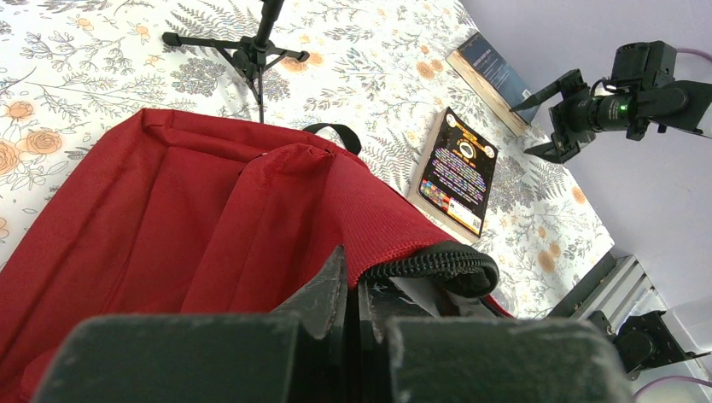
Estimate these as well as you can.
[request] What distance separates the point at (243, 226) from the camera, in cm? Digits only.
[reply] 33
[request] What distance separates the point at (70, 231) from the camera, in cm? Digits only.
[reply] 33
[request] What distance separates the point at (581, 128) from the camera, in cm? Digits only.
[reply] 60
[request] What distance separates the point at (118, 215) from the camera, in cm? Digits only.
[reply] 35
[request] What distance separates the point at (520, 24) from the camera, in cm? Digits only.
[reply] 78
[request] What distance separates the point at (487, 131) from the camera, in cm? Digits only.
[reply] 70
